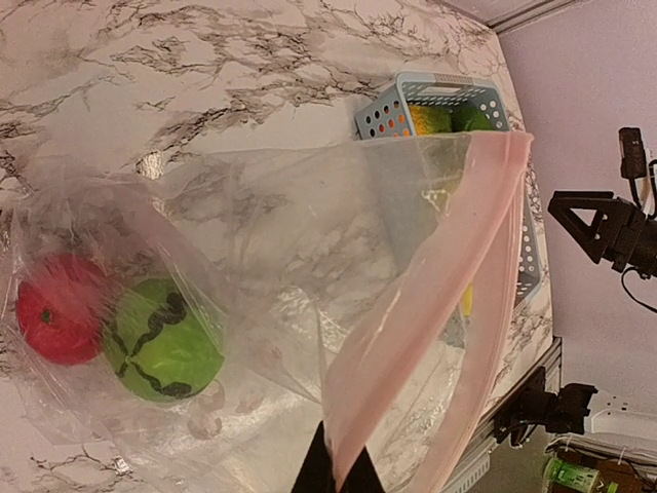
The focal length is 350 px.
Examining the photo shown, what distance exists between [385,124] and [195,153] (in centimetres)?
18.4

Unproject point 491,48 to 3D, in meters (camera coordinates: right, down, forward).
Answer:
(0.315, -0.412, 0.568)

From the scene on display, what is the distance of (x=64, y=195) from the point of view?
21.2 cm

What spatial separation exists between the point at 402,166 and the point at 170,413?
1.017 feet

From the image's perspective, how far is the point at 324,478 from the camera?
0.207ft

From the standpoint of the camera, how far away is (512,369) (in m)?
0.546

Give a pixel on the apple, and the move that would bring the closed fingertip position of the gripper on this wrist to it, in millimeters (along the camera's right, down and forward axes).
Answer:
(60,308), offset (-191, -15, 93)

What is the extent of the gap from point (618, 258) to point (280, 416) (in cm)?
36.8

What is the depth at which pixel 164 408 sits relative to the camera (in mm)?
249

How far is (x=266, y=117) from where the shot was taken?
31.0cm

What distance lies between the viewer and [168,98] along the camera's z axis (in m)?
0.259

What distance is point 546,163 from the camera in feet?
2.028

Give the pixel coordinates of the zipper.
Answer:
[452,267]

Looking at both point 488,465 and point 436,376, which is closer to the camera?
point 436,376

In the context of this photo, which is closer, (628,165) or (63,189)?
(63,189)

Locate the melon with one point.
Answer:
(162, 341)

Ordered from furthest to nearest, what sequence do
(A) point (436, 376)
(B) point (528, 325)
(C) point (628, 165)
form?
(B) point (528, 325) > (A) point (436, 376) > (C) point (628, 165)

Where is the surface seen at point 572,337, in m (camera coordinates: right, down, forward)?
(0.547, 0.194, 0.655)

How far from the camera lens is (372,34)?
391 millimetres

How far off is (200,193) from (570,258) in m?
0.715
